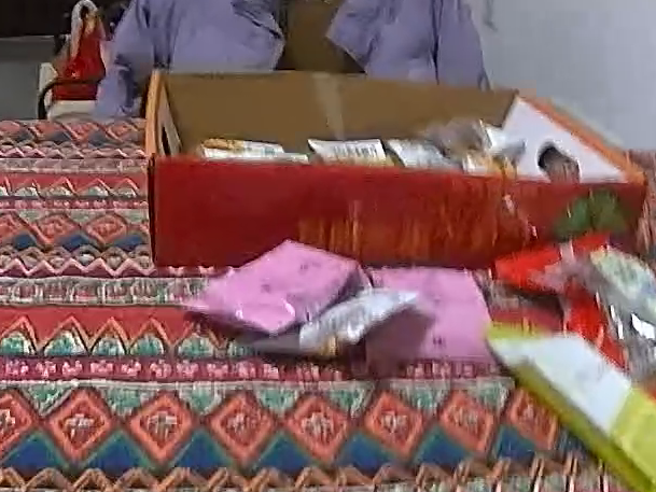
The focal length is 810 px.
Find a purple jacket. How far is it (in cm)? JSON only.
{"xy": [204, 8], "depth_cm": 126.5}
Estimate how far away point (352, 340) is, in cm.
38.9
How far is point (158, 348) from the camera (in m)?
0.41
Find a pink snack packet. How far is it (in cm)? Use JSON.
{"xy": [288, 284], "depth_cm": 41.4}
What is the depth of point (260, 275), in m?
0.43
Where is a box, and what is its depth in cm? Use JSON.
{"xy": [210, 212], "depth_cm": 47.3}
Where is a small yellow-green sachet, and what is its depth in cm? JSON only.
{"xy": [611, 416], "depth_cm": 34.2}
